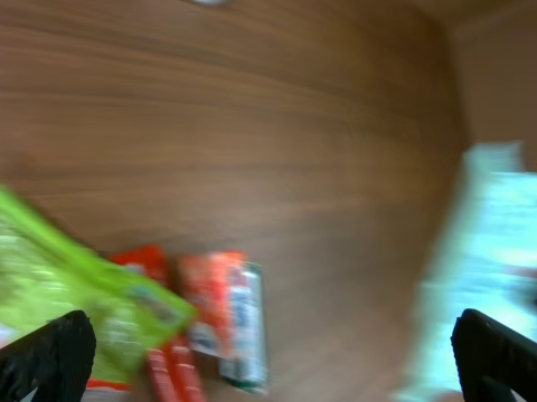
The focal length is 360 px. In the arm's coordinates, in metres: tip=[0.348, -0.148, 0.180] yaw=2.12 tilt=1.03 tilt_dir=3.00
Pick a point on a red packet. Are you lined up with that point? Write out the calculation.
Red packet: at (171, 367)
Where the gripper would land if lowered vertically: (45, 309)
Gap right in the picture ~ 0.090 m
Gap up in the picture ~ -0.043 m
Picture right, in the arm's axes = (cos(yaw), sin(yaw)) = (cos(2.12), sin(2.12)) = (-0.522, 0.853)
Picture up, in the arm's axes = (-sin(yaw), cos(yaw)) = (-0.853, -0.522)
Move = gap right * picture right + gap up * picture up = 0.090 * (-0.522, 0.853) + (-0.043) * (-0.853, -0.522) = (-0.010, 0.099) m
New position = tip + move = (0.348, -0.148) + (-0.010, 0.099) = (0.338, -0.049) m
Length of the move = sqrt((-0.010)**2 + 0.099**2) = 0.100 m
Lined up (within 0.02 m)? 0.100 >= 0.02, so no
